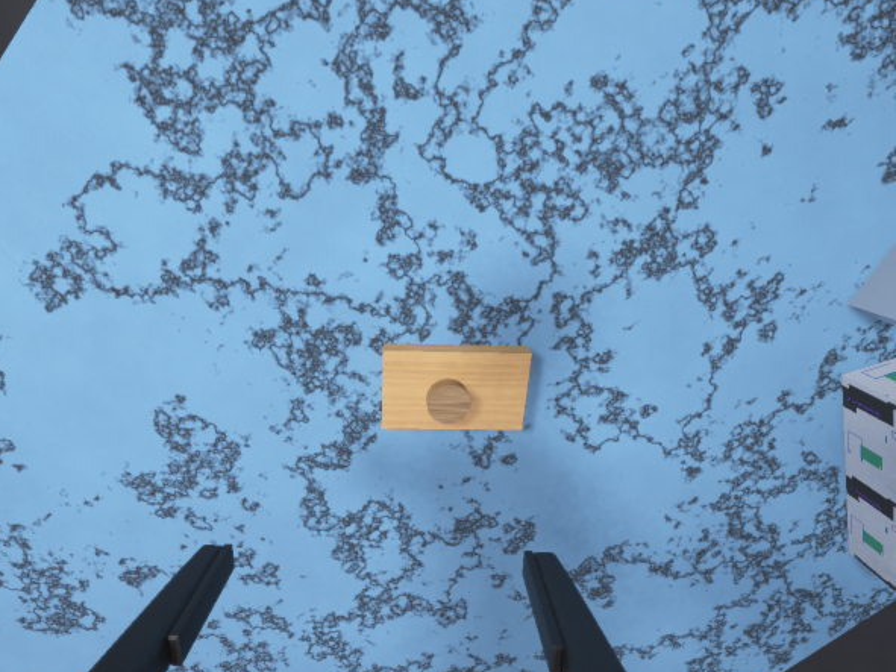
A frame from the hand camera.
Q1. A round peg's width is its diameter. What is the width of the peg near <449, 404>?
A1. 0.022m

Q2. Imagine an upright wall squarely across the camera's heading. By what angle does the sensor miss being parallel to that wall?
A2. 70°

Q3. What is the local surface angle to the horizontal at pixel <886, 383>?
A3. 90°

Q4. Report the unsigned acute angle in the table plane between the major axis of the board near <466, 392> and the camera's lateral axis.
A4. 4°

